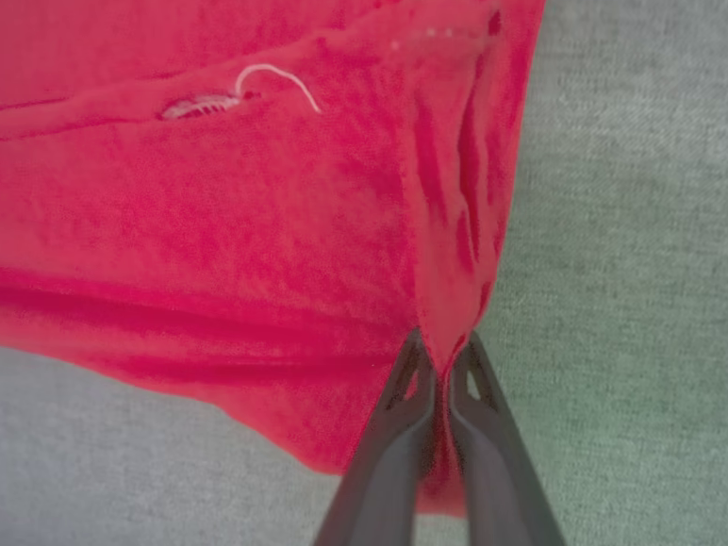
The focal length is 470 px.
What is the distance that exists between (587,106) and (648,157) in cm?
1.8

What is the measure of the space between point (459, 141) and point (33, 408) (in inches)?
6.29

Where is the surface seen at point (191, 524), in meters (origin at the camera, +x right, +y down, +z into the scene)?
(-0.054, 0.079, 0.157)

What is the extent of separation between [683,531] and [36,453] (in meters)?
0.200

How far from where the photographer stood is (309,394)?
0.410 ft

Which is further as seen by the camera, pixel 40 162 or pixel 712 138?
pixel 40 162

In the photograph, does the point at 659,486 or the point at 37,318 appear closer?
the point at 659,486

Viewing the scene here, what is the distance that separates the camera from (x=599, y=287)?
0.104 metres

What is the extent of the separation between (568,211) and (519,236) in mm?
13

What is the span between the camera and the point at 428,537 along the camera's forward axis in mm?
131

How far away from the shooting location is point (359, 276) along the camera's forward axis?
0.372 feet

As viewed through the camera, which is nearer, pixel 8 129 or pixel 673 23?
pixel 673 23

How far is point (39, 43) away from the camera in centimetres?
13.2

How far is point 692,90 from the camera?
91 millimetres

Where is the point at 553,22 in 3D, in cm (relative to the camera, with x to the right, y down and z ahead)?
(4.2, -5.7, 9.7)

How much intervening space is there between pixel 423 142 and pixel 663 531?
0.117m

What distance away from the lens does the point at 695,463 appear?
0.348 feet

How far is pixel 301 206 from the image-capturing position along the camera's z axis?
0.115 meters

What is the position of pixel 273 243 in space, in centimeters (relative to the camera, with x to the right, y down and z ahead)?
(-2.2, -0.7, 12.0)

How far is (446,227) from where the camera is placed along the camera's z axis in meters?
0.101

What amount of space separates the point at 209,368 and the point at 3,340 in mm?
70
